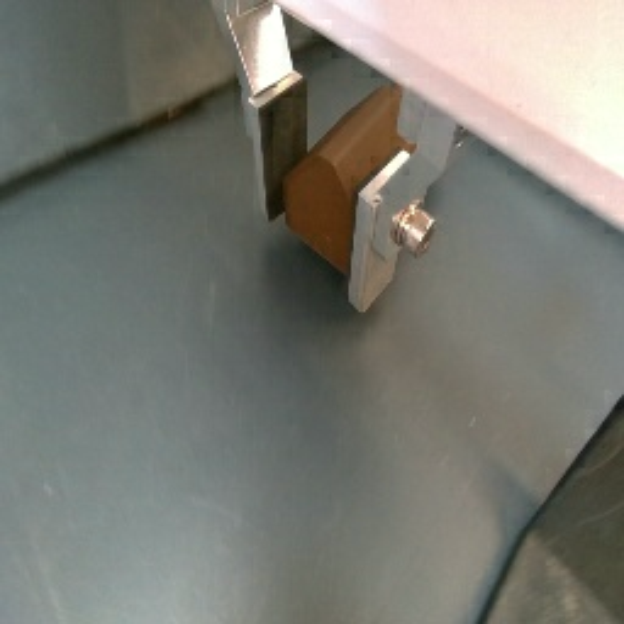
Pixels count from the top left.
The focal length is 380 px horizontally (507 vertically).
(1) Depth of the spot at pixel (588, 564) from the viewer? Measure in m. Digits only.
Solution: 0.098
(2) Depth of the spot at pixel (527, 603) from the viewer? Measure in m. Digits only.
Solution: 0.096
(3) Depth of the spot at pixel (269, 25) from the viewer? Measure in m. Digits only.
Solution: 0.124
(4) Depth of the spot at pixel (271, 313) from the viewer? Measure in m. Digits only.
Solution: 0.145
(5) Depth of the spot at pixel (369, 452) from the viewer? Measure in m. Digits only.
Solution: 0.120
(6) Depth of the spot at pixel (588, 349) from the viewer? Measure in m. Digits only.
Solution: 0.145
